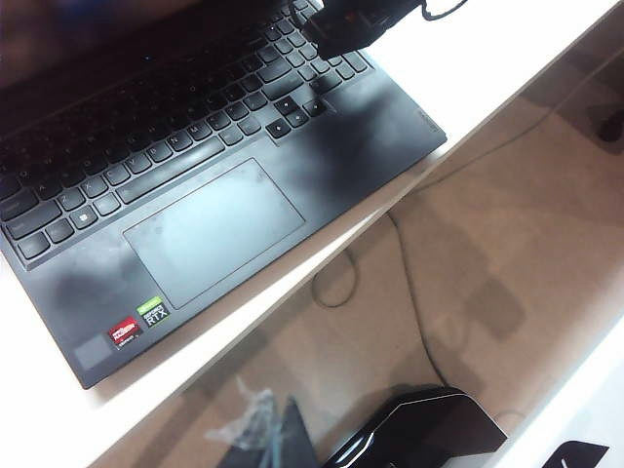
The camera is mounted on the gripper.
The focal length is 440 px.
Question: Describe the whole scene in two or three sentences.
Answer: An open laptop sits on a white table, seen from above at an angle. Below the table edge, thin cables run across the floor, and a glossy black object is at the bottom of the view. Part of another white surface shows in the lower right corner.

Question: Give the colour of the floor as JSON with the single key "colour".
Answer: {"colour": "brown"}

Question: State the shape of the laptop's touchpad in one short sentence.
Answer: The touchpad is a rectangle with wide, straight sides.

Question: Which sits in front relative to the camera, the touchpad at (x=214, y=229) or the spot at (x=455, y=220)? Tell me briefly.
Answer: The touchpad at (x=214, y=229), I think.

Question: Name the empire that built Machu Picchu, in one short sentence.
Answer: Machu Picchu was built by the Inca Empire.

